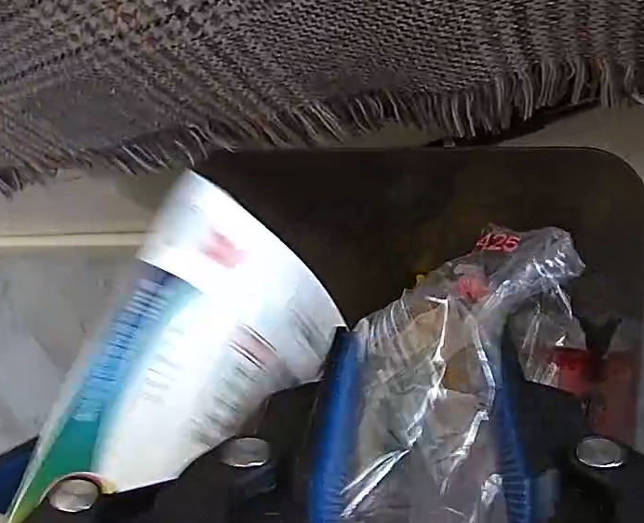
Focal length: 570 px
(1) Which one's further back, the surface at <616, 76> or the surface at <70, 100>?
Solution: the surface at <70, 100>
(2) Which one's further back, the surface at <630, 220> or the surface at <520, 377>?
Solution: the surface at <630, 220>
(3) Which one's further back, the surface at <583, 504> or the surface at <215, 71>?
Solution: the surface at <215, 71>
(4) What is the distance between the camera and the surface at <279, 49> (inches)?
Solution: 6.2 inches
(5) What's the spatial distance between the surface at <215, 71> and the surface at <630, 220> (inches)?
Solution: 5.5 inches
